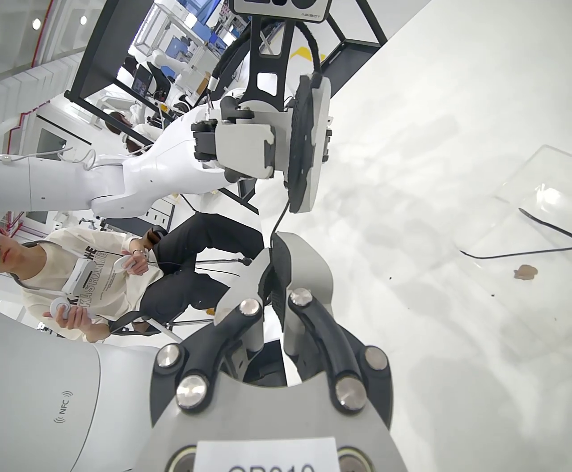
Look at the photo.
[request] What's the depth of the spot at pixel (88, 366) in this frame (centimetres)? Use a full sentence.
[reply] The spot at pixel (88, 366) lies at roughly 28.6 cm from the camera.
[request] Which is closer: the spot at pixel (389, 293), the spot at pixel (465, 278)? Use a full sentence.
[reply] In this photo, of the spot at pixel (389, 293) and the spot at pixel (465, 278), the one closer to the camera is the spot at pixel (465, 278).
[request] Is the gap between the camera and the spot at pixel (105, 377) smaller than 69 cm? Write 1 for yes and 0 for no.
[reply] 1
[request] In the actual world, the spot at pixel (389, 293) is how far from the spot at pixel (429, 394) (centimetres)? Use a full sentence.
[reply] The 3D distance between the spot at pixel (389, 293) and the spot at pixel (429, 394) comes to 8.3 cm.
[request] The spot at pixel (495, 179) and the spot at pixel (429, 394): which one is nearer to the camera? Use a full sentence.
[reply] The spot at pixel (495, 179) and the spot at pixel (429, 394) differ in depth, and the closer of them is the spot at pixel (429, 394).
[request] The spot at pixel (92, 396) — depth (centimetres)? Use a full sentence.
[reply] The spot at pixel (92, 396) is at a depth of 26.0 cm.
